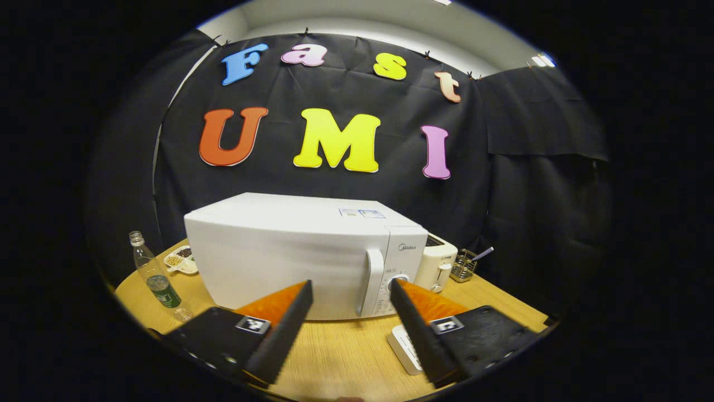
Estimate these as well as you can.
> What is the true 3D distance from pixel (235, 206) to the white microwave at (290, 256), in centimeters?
About 17.3cm
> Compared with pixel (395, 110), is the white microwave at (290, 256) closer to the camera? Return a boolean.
True
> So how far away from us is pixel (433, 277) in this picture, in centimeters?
About 37.7cm
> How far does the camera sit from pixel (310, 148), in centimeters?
About 65.1cm
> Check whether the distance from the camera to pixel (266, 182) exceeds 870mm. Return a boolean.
False
